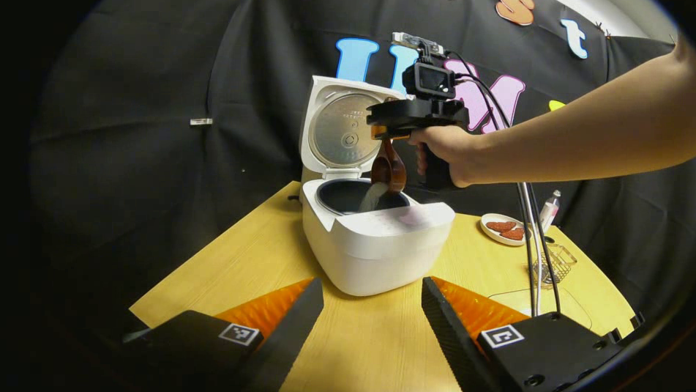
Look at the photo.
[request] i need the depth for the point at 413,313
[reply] 35.4 centimetres
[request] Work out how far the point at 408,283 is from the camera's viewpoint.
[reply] 43.3 centimetres
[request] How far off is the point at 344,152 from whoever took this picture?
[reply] 55.0 centimetres
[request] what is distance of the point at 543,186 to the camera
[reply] 72.9 centimetres
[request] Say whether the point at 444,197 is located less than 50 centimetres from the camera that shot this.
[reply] no
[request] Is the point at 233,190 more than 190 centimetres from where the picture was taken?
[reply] no
